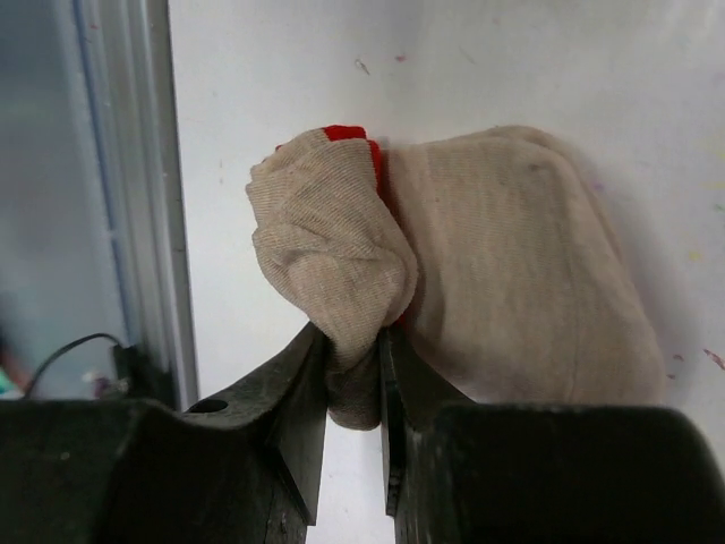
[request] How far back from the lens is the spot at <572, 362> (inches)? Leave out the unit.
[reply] 4.3
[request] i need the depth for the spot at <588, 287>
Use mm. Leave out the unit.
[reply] 102
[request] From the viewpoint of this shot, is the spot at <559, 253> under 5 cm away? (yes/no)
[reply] No
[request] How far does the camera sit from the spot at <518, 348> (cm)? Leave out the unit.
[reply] 11.7
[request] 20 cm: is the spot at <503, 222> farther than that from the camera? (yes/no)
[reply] No
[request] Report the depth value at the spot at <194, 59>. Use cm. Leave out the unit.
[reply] 18.8
